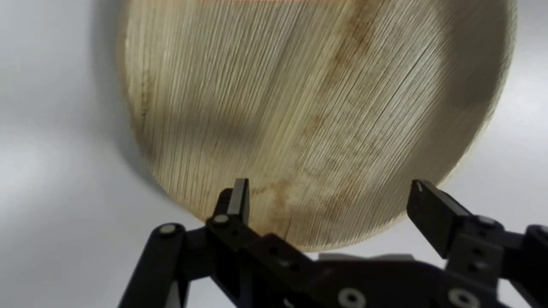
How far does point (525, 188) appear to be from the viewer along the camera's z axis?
26.4 cm

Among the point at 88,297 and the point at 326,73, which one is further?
the point at 88,297

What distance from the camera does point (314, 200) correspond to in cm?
25.0

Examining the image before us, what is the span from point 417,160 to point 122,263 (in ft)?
0.87

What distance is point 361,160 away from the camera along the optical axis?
0.24 m

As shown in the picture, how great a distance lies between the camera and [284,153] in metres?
0.23

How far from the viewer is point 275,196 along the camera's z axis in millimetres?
246

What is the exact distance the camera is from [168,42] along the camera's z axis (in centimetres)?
19.8

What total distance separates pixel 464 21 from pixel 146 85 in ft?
0.74

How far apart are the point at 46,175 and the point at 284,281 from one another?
0.747 ft

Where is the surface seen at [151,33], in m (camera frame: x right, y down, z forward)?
(-0.078, -0.079, 0.192)

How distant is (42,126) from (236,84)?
143 mm

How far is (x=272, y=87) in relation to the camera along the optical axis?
214mm

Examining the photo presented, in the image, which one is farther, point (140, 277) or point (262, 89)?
point (262, 89)

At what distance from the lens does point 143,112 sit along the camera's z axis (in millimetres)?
199

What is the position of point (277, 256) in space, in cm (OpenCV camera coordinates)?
(0.2, 3.1, 8.9)

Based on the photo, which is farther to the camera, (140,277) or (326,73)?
(326,73)

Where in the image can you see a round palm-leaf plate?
[299,99]
